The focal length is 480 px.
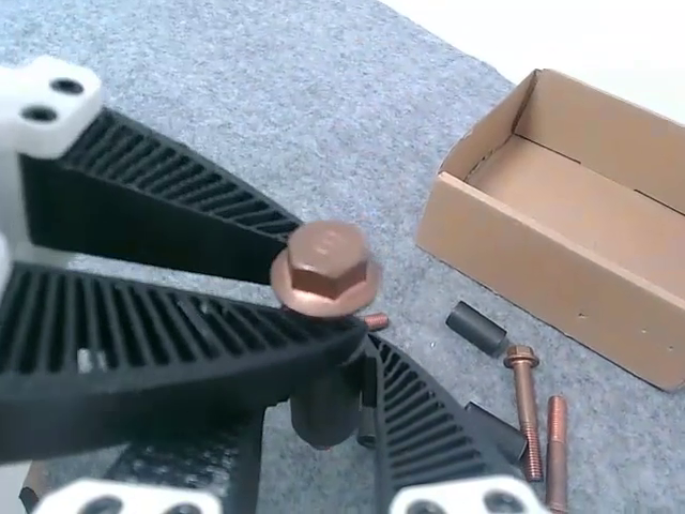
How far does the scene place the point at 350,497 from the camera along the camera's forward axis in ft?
0.793

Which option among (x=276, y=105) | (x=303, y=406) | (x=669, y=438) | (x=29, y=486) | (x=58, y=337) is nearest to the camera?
(x=58, y=337)

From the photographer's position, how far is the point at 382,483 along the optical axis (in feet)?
0.267

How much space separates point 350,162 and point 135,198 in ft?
1.029

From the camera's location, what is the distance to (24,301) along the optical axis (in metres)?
0.074

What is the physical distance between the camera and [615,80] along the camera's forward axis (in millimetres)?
439

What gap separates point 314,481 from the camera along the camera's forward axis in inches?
9.61

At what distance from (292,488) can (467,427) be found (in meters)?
0.178

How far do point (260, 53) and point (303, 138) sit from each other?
137 millimetres

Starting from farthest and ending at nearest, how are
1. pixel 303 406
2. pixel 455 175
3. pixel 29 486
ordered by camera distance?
pixel 455 175
pixel 29 486
pixel 303 406

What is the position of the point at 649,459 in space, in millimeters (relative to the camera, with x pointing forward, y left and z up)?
(273, -168, -114)

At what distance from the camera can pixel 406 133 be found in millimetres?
430

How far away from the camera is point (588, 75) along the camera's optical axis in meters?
0.455

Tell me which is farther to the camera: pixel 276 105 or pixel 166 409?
pixel 276 105

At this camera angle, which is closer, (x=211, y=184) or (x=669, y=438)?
(x=211, y=184)

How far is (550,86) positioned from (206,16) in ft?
1.162

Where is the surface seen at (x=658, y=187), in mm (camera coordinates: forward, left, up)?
(401, -253, 58)

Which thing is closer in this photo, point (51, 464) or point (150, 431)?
point (150, 431)

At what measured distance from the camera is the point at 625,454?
0.273 metres

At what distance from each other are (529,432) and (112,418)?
0.247 metres

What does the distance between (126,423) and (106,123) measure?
61 mm

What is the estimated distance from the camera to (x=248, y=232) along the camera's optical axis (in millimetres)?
98

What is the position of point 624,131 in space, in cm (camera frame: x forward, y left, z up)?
(39.1, -21.9, 10.2)
